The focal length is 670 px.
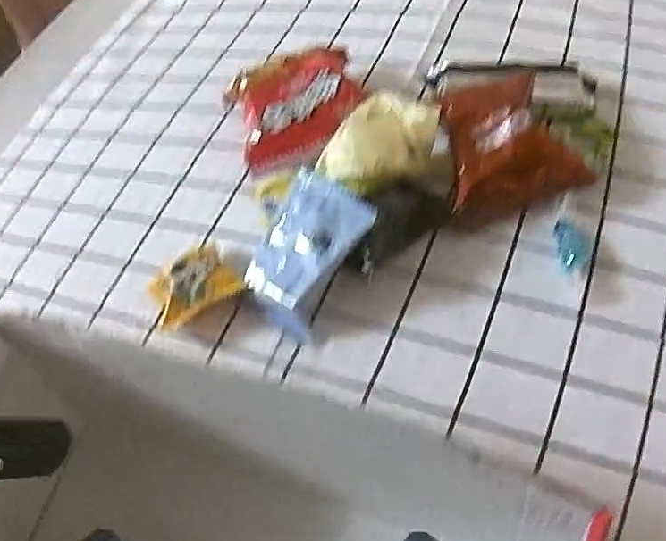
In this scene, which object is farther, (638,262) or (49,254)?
(49,254)

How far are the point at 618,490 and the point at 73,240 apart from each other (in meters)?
0.392

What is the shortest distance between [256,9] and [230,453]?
45.3 cm

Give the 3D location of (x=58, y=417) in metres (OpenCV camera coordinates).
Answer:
(-0.151, 0.078, 0.339)

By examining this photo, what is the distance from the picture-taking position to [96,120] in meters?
0.550

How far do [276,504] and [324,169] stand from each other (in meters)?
0.207

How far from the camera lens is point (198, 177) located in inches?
18.57

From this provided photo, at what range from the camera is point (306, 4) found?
0.591 m

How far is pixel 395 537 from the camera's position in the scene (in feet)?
0.947

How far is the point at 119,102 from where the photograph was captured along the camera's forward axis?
0.558 metres

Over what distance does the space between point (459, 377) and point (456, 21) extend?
1.080ft

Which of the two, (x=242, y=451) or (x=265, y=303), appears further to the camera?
(x=265, y=303)

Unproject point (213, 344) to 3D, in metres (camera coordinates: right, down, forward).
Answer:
(-0.069, 0.042, 0.380)

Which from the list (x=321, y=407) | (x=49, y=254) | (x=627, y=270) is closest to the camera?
(x=321, y=407)

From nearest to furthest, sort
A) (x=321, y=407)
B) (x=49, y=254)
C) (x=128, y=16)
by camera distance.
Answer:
(x=321, y=407), (x=49, y=254), (x=128, y=16)

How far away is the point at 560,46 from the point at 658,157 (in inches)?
5.34

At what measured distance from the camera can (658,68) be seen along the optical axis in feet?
1.487

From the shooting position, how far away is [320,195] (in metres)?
0.376

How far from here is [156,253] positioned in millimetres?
435

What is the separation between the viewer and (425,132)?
0.381 m

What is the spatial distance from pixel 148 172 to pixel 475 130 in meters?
0.244

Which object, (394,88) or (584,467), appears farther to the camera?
(394,88)

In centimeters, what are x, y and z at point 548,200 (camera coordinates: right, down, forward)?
(13.2, -4.6, 39.4)
